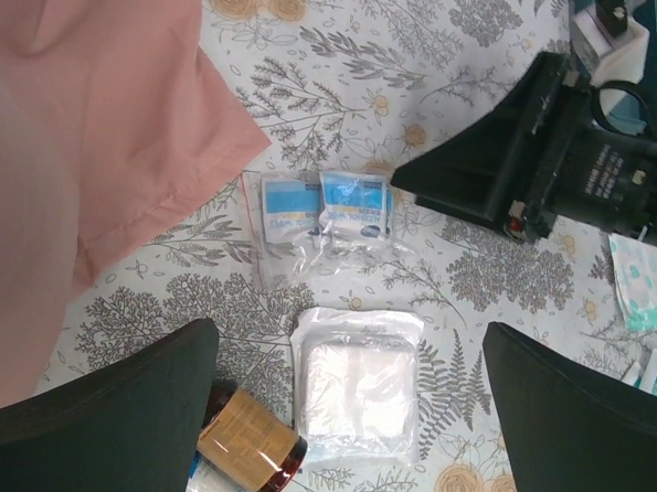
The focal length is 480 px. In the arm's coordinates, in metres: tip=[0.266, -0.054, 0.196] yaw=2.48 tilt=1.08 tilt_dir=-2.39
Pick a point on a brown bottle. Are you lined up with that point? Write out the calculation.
Brown bottle: pixel (247, 441)
Going straight down, the gripper lands at: (276, 346)
Error right in the image ≈ -0.020 m
Error up in the image ≈ -0.056 m
Image right, in the arm's axes = (cos(yaw), sin(yaw)) = (cos(2.48), sin(2.48)) = (-0.789, 0.614)
Image up, in the arm's axes = (-sin(yaw), cos(yaw)) = (-0.614, -0.789)
Move = error right × image right + error up × image up = -0.020 × (-0.789, 0.614) + (-0.056) × (-0.614, -0.789) = (0.050, 0.032) m
New position = tip + move = (0.266, -0.054) + (0.050, 0.032) = (0.316, -0.022) m
Distance to move = √(0.050² + 0.032²) = 0.059 m
Lined up (within 0.02 m)? 0.059 ≥ 0.02, so no
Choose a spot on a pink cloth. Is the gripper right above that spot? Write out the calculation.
Pink cloth: pixel (72, 127)
Going straight down, the gripper lands at: (276, 346)
Error right in the image ≈ -0.129 m
Error up in the image ≈ 0.124 m
Image right, in the arm's axes = (cos(yaw), sin(yaw)) = (cos(2.48), sin(2.48)) = (-0.789, 0.614)
Image up, in the arm's axes = (-sin(yaw), cos(yaw)) = (-0.614, -0.789)
Move = error right × image right + error up × image up = -0.129 × (-0.789, 0.614) + 0.124 × (-0.614, -0.789) = (0.026, -0.177) m
New position = tip + move = (0.266, -0.054) + (0.026, -0.177) = (0.292, -0.231) m
Distance to move = √(0.026² + (-0.177)²) = 0.179 m
Lined up (within 0.02 m)? 0.179 ≥ 0.02, so no
